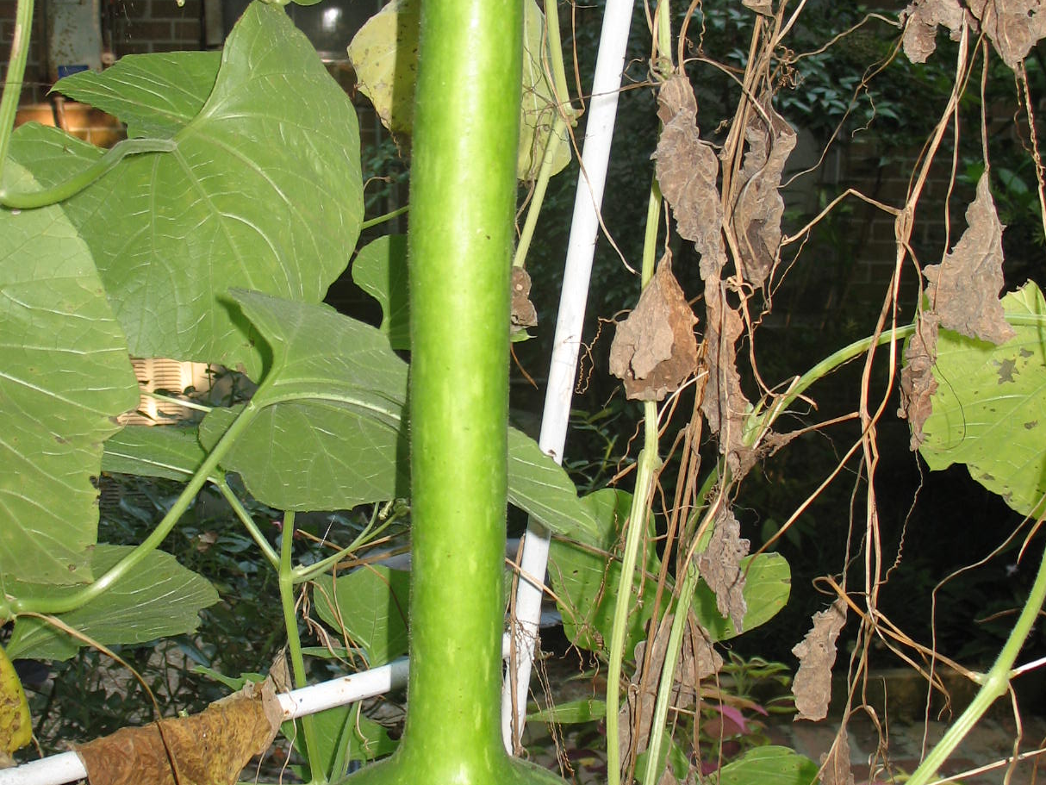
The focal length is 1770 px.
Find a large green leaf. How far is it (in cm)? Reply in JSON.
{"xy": [217, 189], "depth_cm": 84.3}
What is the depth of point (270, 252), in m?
0.850
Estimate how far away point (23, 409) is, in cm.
75.8
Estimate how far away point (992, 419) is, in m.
0.881
